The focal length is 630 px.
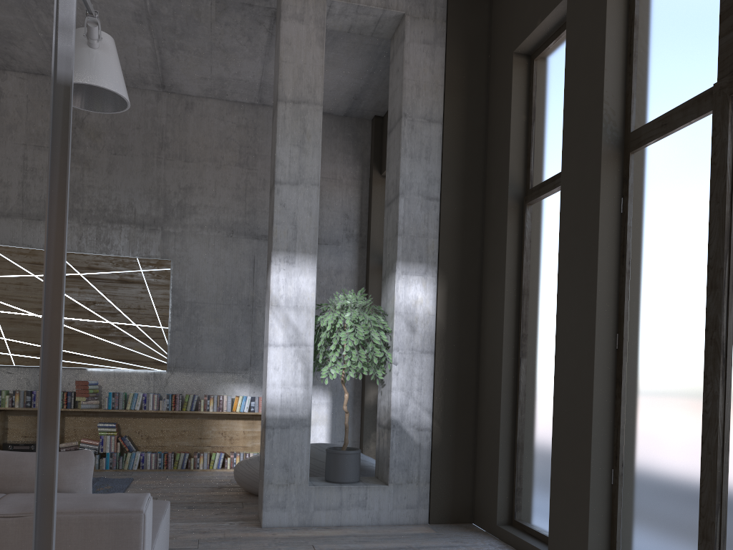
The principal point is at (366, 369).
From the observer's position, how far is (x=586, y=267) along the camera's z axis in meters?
4.31

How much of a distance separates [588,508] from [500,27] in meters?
4.41

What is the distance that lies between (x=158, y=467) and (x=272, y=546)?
12.7 ft

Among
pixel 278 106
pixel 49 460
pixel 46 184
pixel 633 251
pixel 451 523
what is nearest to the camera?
pixel 49 460

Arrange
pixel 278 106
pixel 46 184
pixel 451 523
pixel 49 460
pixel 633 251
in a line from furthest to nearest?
pixel 46 184 > pixel 451 523 > pixel 278 106 > pixel 633 251 > pixel 49 460

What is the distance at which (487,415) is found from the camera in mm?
5761

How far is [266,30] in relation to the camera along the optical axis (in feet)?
22.7

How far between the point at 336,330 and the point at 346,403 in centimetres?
71

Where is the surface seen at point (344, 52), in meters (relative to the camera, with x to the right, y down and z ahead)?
(-0.26, -3.70, 7.33)

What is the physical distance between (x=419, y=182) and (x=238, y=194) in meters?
3.80

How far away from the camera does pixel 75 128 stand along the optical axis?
27.2 ft

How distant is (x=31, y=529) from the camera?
2.57 meters

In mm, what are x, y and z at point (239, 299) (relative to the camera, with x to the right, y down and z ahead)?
(-1784, -981, 8815)

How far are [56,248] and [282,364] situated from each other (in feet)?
11.7

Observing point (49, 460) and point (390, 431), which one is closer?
point (49, 460)

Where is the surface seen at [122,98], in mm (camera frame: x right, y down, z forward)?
(-1504, -1673, 3874)

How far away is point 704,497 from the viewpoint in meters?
3.39

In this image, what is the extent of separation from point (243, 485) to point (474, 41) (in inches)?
199

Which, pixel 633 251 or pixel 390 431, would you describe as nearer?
pixel 633 251

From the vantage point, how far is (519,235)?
5.55 metres

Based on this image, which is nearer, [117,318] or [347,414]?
[347,414]

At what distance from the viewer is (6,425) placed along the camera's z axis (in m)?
8.11

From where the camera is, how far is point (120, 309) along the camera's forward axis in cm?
841
